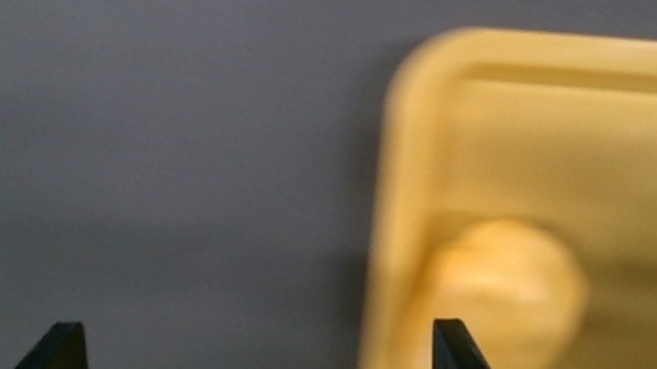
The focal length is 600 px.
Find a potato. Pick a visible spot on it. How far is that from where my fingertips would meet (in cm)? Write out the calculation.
Where the fingertips would meet: at (261, 359), depth: about 16.4 cm
Potato: at (501, 290), depth: about 25.5 cm
Ahead = object depth - fingertip depth = 25.5 - 16.4 = 9.1 cm
Right of the fingertips: about 9.8 cm
Down from the fingertips: about 0.4 cm
Distance = sqrt(ahead^2 + right^2 + down^2) = sqrt(9.1^2 + 9.8^2 + 0.4^2) = 13.4 cm
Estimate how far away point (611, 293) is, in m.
0.283
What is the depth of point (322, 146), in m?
0.287
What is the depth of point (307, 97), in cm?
28.3
